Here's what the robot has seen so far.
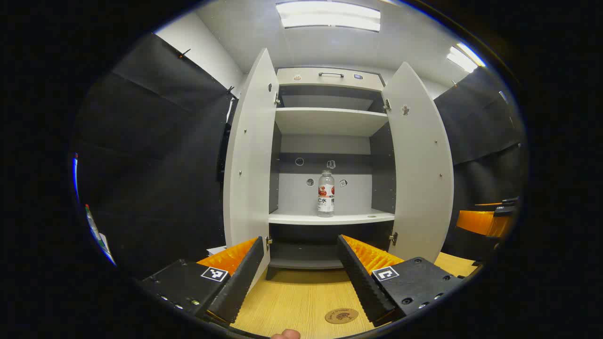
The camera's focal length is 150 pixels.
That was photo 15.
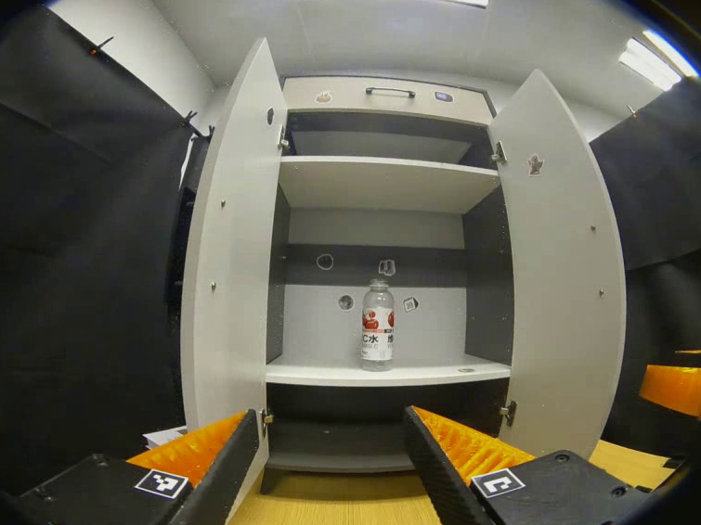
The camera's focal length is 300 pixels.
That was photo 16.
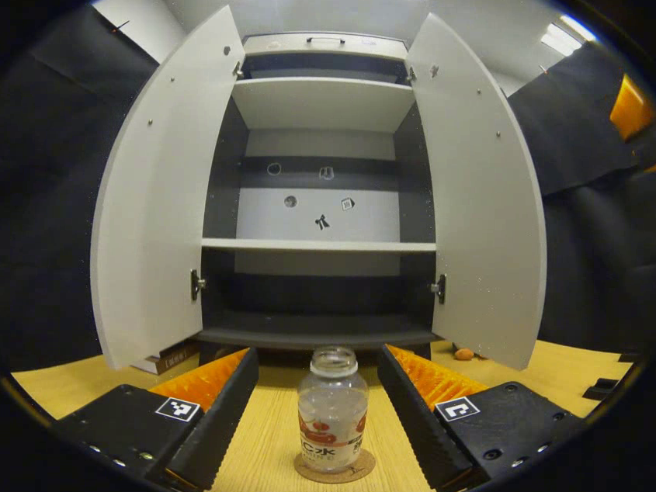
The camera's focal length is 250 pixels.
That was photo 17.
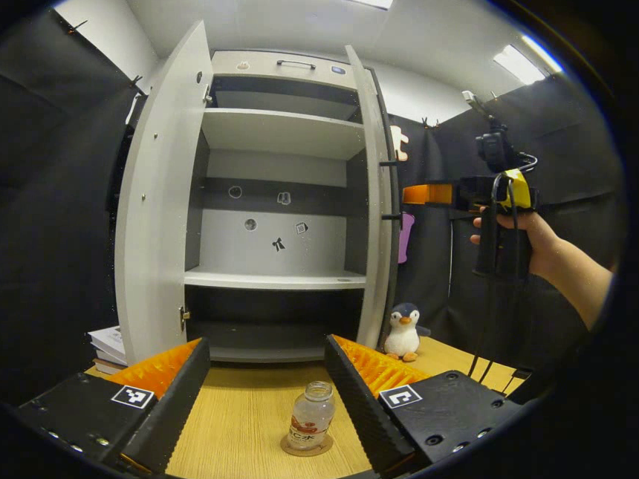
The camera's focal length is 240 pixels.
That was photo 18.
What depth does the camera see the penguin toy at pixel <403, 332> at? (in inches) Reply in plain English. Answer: 26.5 in from the camera.
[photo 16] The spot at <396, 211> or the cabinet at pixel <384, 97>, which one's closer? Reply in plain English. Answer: The cabinet at pixel <384, 97>, I think.
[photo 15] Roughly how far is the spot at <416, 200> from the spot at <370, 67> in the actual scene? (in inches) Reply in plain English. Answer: About 93.4 in, straight-line.
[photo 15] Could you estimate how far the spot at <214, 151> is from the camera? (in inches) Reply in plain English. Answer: Maybe 39.6 in.
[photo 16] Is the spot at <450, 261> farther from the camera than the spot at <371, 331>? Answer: yes
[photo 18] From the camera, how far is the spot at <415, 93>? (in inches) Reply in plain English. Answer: Depth: 55.2 in.
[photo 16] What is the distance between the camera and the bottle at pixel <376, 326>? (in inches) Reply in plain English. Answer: Somewhere near 20.5 in.
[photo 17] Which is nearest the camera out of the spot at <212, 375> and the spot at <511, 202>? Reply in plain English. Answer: The spot at <212, 375>, I think.
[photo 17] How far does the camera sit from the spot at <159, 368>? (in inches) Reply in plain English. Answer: 14.4 in, roughly.
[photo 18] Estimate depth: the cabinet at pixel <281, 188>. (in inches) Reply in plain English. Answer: The camera is 29.3 in from the cabinet at pixel <281, 188>.
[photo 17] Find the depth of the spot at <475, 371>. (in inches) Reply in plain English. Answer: Around 17.1 in.
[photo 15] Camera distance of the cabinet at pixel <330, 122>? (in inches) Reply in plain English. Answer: Approximately 24.1 in.
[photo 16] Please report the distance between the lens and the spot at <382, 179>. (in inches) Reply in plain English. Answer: That's 24.1 in.
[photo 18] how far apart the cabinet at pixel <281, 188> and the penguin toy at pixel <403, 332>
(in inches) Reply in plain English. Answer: Straight line: 25.8 in.
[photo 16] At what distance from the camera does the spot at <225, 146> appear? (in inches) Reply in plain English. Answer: Estimated at 10.9 in.
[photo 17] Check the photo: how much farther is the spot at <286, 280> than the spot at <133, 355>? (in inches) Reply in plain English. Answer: That's about 18.0 in.
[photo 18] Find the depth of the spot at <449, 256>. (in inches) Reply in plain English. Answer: Roughly 43.7 in from the viewpoint.
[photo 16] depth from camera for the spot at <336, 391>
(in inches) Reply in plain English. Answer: 26.0 in or so.
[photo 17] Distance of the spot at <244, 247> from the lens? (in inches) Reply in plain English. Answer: Somewhere near 16.0 in.
